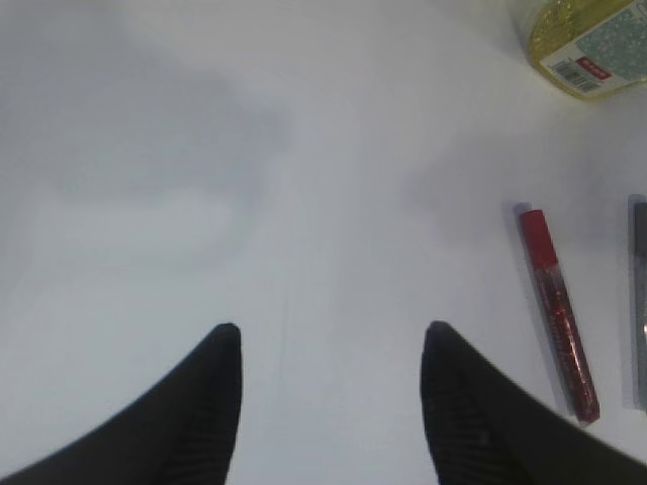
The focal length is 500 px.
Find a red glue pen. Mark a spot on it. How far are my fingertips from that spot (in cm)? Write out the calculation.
Where the fingertips would meet: at (333, 356), depth ≈ 12.0 cm
Red glue pen: at (557, 309), depth ≈ 28.5 cm
Ahead = object depth - fingertip depth = 28.5 - 12.0 = 16.5 cm
Right of the fingertips ≈ 13.0 cm
Down from the fingertips ≈ 1.6 cm
Total distance = √(ahead² + right² + down²) = √(16.5² + 13.0² + 1.6²) = 21.1 cm
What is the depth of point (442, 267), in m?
0.29
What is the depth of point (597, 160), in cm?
30.2
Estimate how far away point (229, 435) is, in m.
0.11
